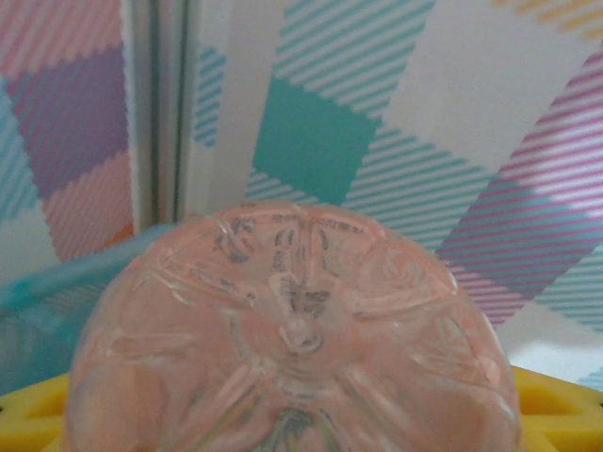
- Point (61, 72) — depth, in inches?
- 8.6 in.
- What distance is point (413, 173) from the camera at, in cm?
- 27.7 cm.
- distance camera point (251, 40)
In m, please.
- 0.262 m.
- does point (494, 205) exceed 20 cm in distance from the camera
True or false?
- True.
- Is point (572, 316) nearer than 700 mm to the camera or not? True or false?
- True.
